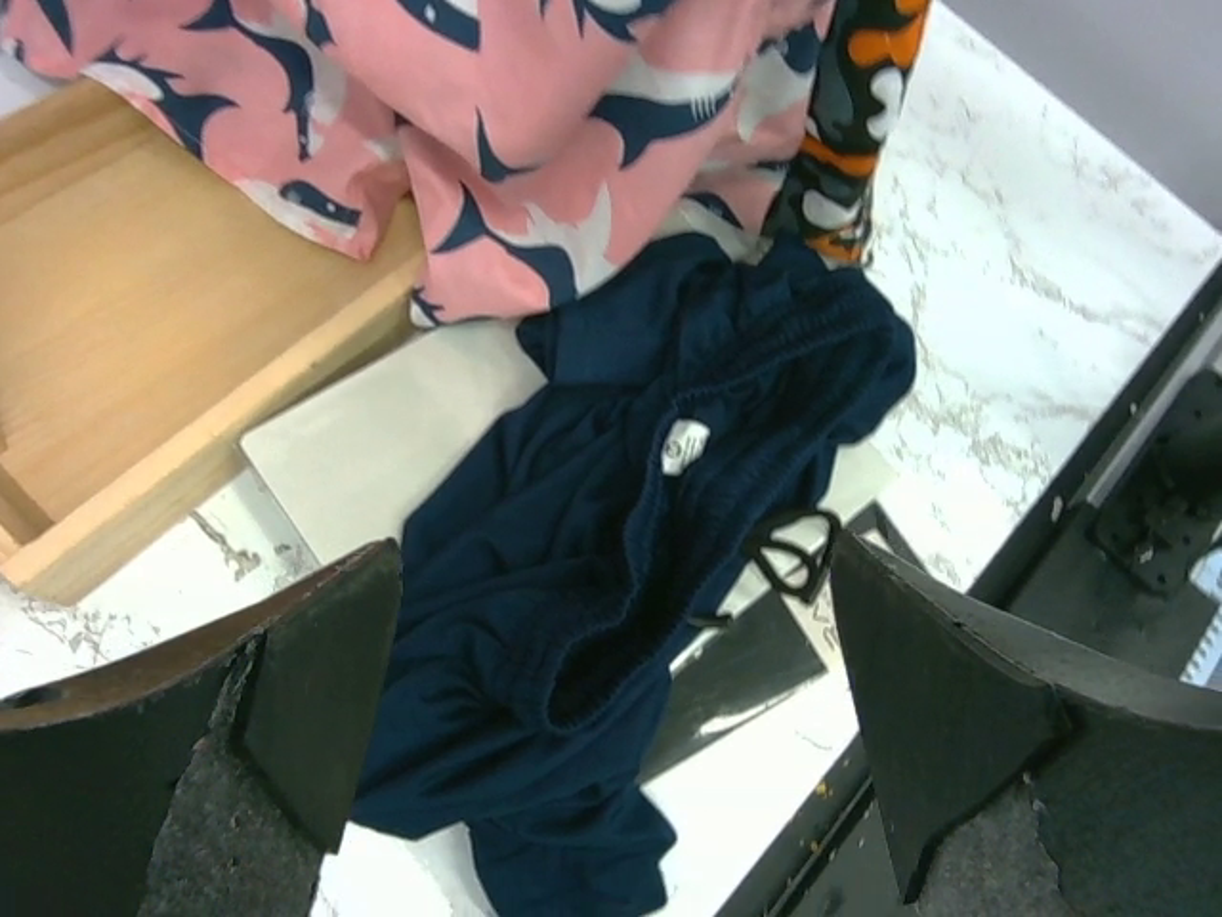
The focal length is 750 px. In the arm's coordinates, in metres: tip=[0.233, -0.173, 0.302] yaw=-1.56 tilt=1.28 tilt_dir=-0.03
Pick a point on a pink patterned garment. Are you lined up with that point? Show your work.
Pink patterned garment: at (554, 132)
Going straight down, the gripper lands at: (559, 669)
Error right in the image ≈ -0.014 m
Error up in the image ≈ 0.203 m
Image right, in the arm's axes = (cos(yaw), sin(yaw)) = (cos(-1.56), sin(-1.56)) = (0.011, -1.000)
Image up, in the arm's axes = (-sin(yaw), cos(yaw)) = (1.000, 0.011)
Move = error right · image right + error up · image up = -0.014 · (0.011, -1.000) + 0.203 · (1.000, 0.011) = (0.203, 0.016) m
Target = tip + move = (0.233, -0.173) + (0.203, 0.016) = (0.436, -0.157) m
Distance to move = √(0.203² + 0.016²) = 0.204 m
Lined up (within 0.02 m)? 0.204 ≥ 0.02, so no
